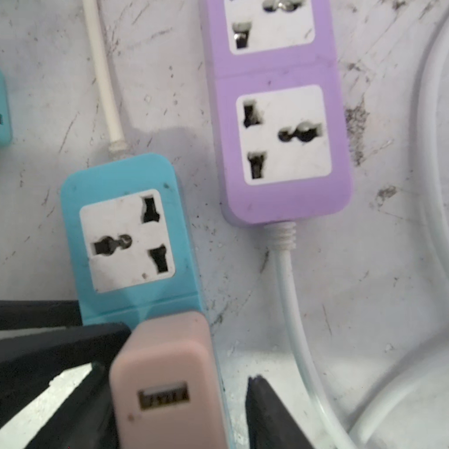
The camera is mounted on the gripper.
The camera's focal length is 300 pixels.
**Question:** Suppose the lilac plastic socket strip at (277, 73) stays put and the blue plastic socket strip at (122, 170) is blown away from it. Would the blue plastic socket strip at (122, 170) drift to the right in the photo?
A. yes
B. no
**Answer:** B. no

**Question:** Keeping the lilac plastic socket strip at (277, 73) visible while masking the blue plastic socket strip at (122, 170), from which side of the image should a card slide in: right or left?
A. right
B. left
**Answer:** B. left

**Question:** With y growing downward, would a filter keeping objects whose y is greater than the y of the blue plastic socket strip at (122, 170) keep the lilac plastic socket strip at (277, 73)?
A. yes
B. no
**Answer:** B. no

